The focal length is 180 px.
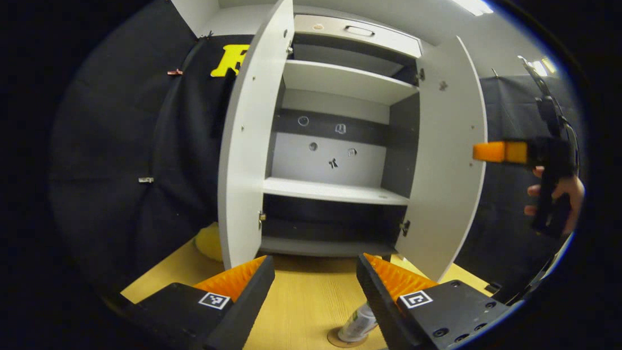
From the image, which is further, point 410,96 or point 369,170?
point 369,170

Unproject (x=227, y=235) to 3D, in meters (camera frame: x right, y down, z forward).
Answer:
(-0.120, 0.098, 0.226)

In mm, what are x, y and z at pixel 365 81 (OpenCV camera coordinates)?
(191, -376, 538)

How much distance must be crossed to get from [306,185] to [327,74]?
45.1cm

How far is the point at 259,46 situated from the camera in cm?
22.0

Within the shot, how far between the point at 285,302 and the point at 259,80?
61.6cm

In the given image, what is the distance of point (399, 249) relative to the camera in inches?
20.20

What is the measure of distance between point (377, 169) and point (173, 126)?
110.6cm

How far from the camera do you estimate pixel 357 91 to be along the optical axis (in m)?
0.642

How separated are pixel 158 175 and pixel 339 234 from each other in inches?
39.38

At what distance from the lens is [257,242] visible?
1.450ft

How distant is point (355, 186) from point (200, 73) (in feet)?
3.675

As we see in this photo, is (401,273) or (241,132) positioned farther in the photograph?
(241,132)

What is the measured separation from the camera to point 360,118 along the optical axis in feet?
2.444

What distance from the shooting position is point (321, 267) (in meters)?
0.600

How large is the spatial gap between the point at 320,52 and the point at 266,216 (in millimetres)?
820

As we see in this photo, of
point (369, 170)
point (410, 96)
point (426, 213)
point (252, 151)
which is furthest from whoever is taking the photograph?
point (369, 170)

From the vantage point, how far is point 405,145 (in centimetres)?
59.0

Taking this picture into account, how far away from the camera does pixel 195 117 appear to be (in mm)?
805

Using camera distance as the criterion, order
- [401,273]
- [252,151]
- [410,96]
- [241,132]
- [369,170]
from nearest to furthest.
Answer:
[401,273] < [241,132] < [252,151] < [410,96] < [369,170]

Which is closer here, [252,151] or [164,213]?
[252,151]

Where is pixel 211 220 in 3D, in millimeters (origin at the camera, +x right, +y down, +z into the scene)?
(-587, 303, 921)

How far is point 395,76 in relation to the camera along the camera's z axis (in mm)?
651
